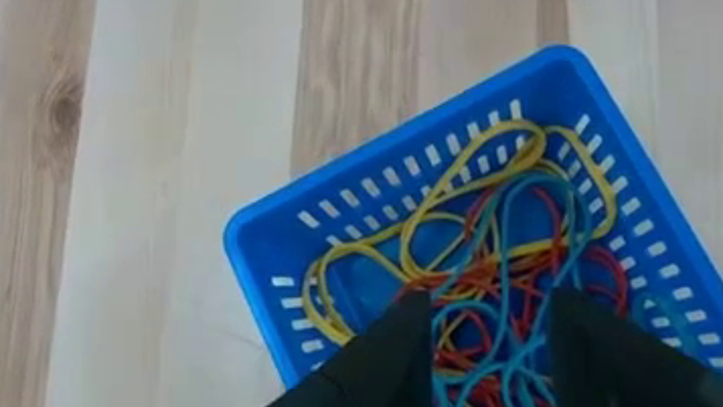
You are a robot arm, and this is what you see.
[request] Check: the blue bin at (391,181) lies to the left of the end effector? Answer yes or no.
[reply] yes
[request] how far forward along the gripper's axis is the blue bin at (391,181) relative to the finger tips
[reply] about 3.7 inches
